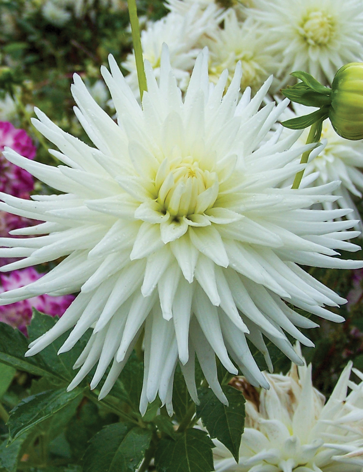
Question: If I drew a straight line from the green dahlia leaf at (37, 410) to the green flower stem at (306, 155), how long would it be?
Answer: That's roughly 16.6 cm.

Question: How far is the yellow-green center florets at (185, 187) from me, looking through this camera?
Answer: Around 30.5 cm.

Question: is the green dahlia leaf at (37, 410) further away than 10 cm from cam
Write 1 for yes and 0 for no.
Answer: 1

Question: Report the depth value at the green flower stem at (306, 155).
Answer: 33.1 cm or so.

